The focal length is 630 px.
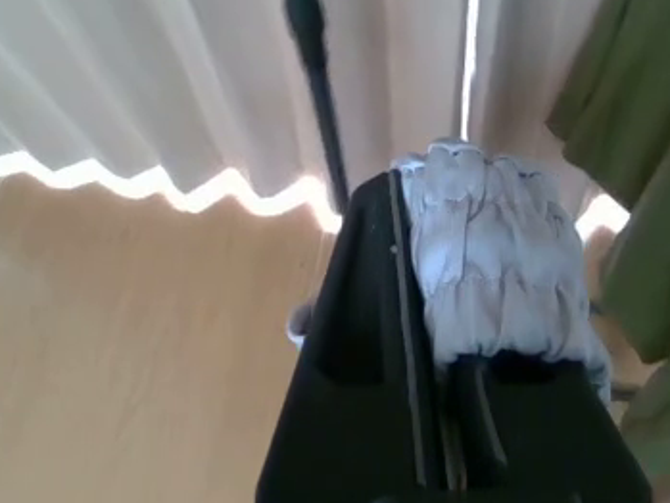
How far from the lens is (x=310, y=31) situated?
558 millimetres

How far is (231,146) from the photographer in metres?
1.170

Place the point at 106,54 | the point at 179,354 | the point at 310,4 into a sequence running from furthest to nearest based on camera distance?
the point at 179,354
the point at 106,54
the point at 310,4

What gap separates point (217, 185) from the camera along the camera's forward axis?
137.2cm

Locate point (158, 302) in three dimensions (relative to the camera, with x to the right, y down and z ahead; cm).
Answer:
(-36.5, 10.3, 132.9)

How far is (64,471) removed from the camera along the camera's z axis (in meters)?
1.223

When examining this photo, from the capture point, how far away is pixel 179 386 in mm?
1252

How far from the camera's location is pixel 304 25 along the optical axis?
55.0 centimetres

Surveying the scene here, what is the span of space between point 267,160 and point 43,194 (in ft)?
2.013

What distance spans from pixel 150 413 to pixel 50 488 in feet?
0.718

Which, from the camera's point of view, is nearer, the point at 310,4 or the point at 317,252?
the point at 310,4

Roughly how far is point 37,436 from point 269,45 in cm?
88.9

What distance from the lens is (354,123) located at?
1037 mm

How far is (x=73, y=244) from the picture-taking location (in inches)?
55.67

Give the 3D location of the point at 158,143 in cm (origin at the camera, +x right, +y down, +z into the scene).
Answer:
(-33.9, -21.0, 121.9)

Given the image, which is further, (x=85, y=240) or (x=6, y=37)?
(x=85, y=240)

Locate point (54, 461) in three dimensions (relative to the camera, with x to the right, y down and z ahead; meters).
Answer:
(-0.529, 0.396, 1.233)

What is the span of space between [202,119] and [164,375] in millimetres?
509

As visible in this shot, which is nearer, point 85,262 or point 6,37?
point 6,37

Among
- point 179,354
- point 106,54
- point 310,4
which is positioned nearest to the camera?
point 310,4

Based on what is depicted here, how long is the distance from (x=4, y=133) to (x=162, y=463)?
0.731 metres

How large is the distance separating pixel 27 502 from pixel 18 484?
1.58 inches

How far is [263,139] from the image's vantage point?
113.8 centimetres
